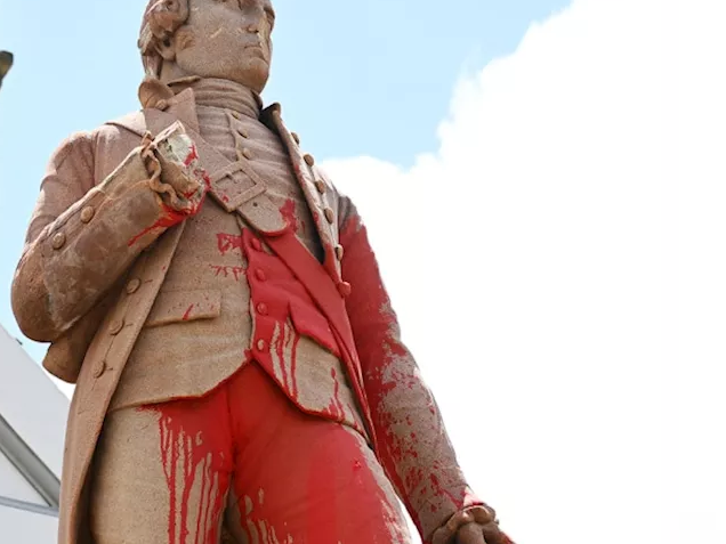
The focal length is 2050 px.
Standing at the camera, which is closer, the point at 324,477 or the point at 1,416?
the point at 324,477

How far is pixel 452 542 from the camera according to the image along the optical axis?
15.1ft

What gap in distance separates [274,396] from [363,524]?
0.36 metres

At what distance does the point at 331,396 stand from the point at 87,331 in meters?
0.60

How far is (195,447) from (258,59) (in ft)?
3.80

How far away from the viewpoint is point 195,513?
14.2 ft

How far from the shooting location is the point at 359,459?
4.40 m

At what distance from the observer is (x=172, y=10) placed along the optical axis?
16.6 feet

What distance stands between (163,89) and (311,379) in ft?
3.10

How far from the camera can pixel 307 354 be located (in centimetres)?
452

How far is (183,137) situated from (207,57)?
0.62 m

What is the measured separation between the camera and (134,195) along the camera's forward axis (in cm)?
443

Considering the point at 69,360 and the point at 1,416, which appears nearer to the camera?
the point at 69,360

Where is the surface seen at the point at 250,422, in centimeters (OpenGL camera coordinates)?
(-24, -33, -443)

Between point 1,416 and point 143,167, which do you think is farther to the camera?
point 1,416

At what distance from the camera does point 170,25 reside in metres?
5.08

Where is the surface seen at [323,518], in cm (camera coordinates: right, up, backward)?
(-8, -51, -430)

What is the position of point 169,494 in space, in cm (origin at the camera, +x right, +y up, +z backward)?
(-41, -47, -432)

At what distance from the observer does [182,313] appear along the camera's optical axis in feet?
14.7

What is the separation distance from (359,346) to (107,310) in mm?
655

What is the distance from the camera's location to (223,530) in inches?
178
